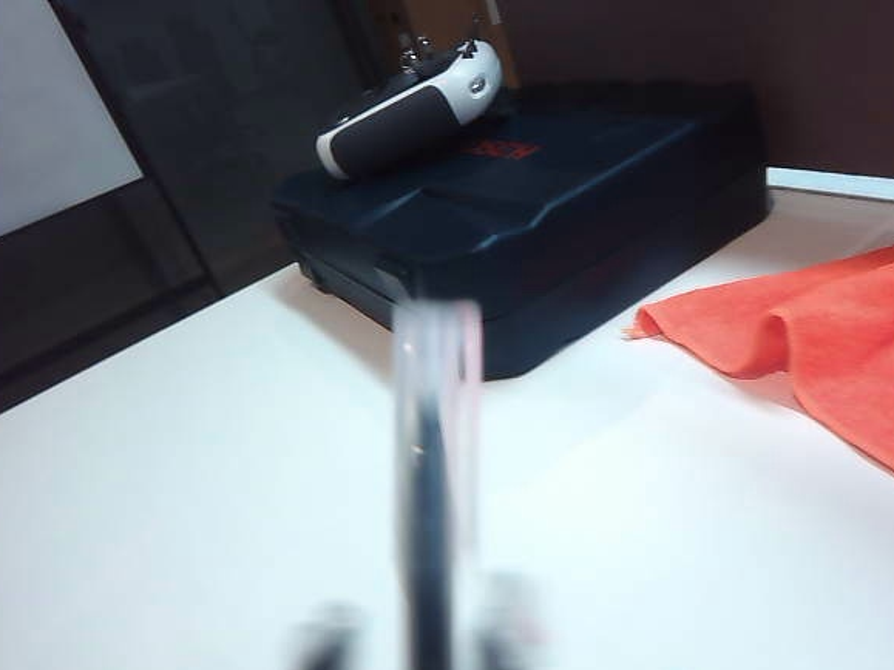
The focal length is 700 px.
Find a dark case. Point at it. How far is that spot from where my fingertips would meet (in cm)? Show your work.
Where the fingertips would meet: at (415, 641), depth ≈ 9.6 cm
Dark case: at (550, 192), depth ≈ 42.6 cm
Forward = object depth − fingertip depth = 42.6 − 9.6 = 33.0 cm
Right of the fingertips ≈ 5.1 cm
Down from the fingertips ≈ -14.4 cm
Total distance = √(forward² + right² + down²) = √(33.0² + 5.1² + (-14.4)²) = 36.4 cm
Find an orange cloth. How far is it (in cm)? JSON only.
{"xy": [859, 340], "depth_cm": 33.5}
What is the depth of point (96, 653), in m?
0.349
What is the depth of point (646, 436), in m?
0.354
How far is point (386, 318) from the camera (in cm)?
53.4
